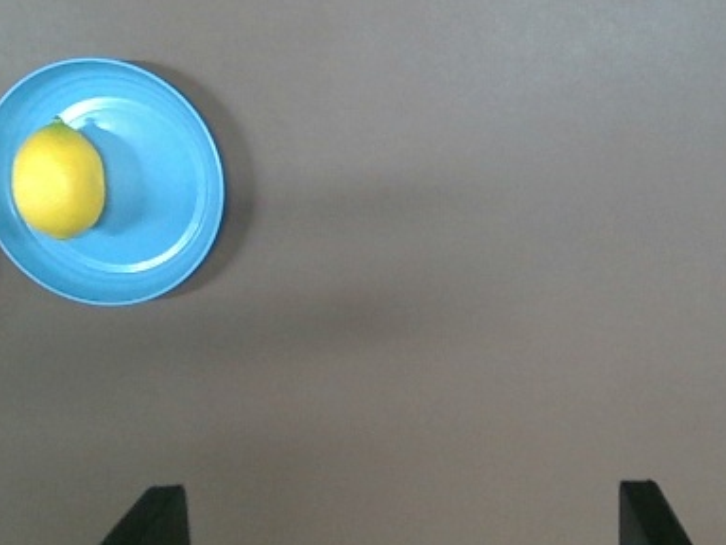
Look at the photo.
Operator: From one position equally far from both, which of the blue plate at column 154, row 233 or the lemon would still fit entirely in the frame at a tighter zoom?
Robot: the lemon
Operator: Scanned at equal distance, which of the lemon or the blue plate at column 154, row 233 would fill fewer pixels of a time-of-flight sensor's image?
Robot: the lemon
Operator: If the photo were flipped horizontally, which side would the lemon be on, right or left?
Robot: right
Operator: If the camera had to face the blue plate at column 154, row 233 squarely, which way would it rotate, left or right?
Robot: left
